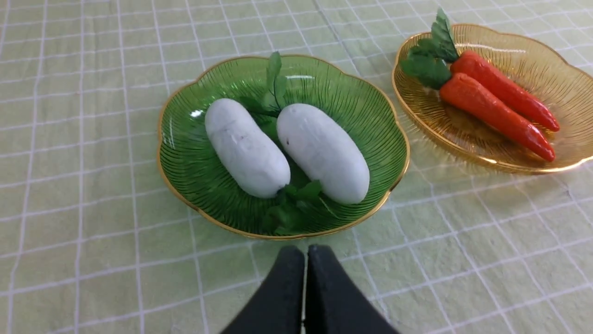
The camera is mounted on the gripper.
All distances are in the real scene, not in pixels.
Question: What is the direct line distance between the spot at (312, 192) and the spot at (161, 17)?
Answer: about 361 mm

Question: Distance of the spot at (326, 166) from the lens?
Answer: about 368 mm

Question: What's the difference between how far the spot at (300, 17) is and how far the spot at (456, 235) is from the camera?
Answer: about 202 mm

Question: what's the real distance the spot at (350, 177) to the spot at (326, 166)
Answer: about 22 mm

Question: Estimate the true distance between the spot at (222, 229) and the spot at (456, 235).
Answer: about 217 mm

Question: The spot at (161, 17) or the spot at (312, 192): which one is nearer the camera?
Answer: the spot at (312, 192)

